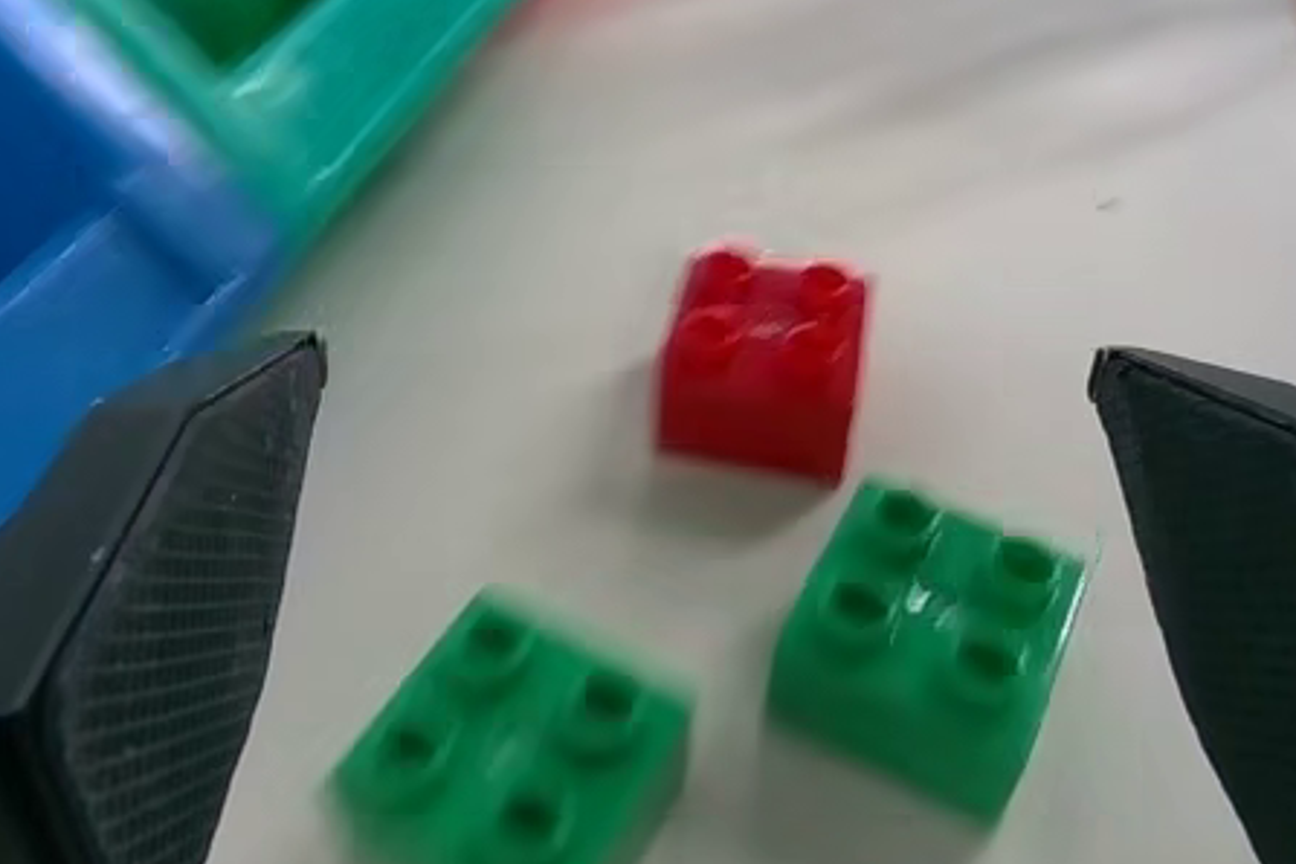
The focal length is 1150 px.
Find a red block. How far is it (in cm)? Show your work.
Position in the image: (763, 358)
Endpoints: (742, 469), (777, 263)
Span in the image = √((777 - 742)² + (469 - 263)²) = 209 px
Physical span ≈ 3.6 cm
Depth = focal length × physical span / span in the image = 1150 × 3.6 / 209 = 19.8 cm
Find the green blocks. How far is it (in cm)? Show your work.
Position in the image: (511, 772)
Endpoints: (407, 679), (636, 857)
Span in the image = √((636 - 407)² + (857 - 679)²) = 290 px
Physical span ≈ 3.4 cm
Depth = focal length × physical span / span in the image = 1150 × 3.4 / 290 = 13.5 cm
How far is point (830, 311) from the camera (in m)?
0.191
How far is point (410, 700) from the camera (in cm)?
13.6
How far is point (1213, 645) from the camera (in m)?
0.083
